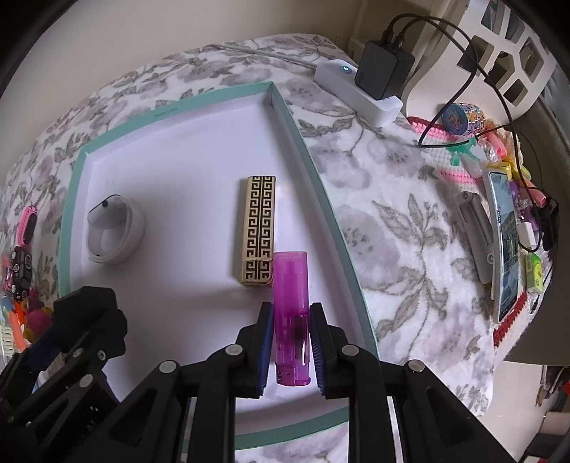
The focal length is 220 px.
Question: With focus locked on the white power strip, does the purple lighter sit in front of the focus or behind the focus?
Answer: in front of the focus

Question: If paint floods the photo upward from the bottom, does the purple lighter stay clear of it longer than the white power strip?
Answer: no

